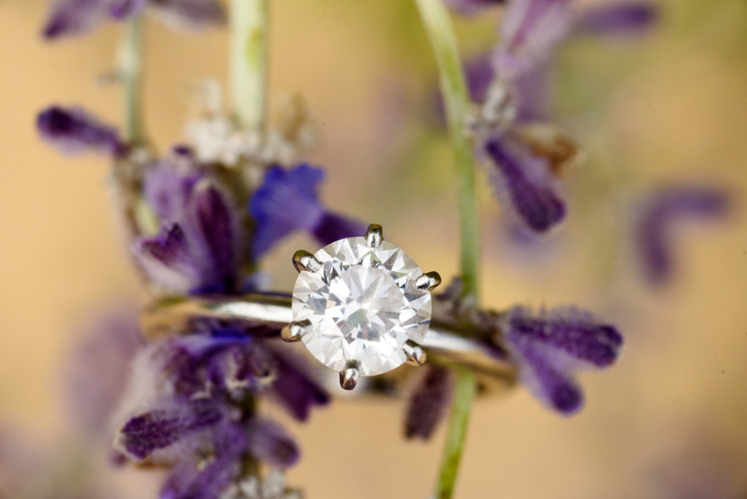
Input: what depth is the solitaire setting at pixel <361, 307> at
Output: Around 2.1 in.
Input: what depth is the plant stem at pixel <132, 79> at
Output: Around 2.6 in.
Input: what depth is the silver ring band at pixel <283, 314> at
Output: Around 2.1 in.
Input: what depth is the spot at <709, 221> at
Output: Around 3.3 in.
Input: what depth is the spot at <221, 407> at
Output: Around 2.2 in.
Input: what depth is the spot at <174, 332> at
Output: Around 2.3 in.
